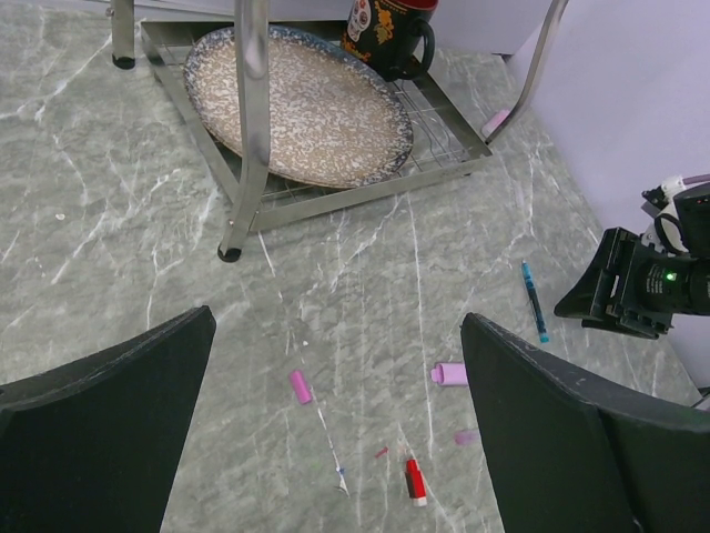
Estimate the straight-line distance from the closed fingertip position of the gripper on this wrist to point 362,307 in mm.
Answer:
336

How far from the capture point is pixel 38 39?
0.463 meters

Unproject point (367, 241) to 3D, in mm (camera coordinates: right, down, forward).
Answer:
(17, -34, 527)

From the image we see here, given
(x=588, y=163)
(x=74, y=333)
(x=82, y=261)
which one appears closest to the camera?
(x=74, y=333)

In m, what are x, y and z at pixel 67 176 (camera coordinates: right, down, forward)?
(-0.276, -0.090, 0.414)

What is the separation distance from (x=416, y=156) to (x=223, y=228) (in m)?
0.296

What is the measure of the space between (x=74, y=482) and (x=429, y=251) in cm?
51.0

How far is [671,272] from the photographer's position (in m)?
0.409

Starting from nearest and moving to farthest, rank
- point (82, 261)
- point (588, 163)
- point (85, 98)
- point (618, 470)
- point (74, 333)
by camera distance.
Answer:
point (618, 470)
point (74, 333)
point (82, 261)
point (85, 98)
point (588, 163)

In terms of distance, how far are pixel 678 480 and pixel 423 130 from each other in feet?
2.079

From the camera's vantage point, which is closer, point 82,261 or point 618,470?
point 618,470

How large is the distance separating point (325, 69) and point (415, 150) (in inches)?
6.43

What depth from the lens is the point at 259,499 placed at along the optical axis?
0.365 m

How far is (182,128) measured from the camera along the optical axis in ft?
1.605

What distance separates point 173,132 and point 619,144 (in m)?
0.719

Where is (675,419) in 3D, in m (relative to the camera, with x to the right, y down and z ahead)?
(0.047, 0.022, 0.062)

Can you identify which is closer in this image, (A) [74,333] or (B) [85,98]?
(A) [74,333]

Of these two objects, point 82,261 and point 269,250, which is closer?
point 82,261

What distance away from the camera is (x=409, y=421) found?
449 millimetres

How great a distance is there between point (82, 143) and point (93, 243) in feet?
0.374

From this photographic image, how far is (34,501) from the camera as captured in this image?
0.070 metres

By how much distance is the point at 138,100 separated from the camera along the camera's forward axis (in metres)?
0.481

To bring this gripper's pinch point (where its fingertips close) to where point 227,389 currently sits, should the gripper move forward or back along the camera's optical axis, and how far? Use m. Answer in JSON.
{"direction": "forward", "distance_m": 0.242}

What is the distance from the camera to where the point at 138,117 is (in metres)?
0.472

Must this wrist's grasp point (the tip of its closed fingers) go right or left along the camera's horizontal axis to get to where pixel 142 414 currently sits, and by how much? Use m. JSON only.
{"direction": "left", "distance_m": 0.044}

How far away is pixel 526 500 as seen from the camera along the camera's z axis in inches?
3.65

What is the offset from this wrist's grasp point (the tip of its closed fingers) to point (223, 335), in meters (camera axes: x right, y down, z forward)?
(-0.117, 0.045, 0.261)
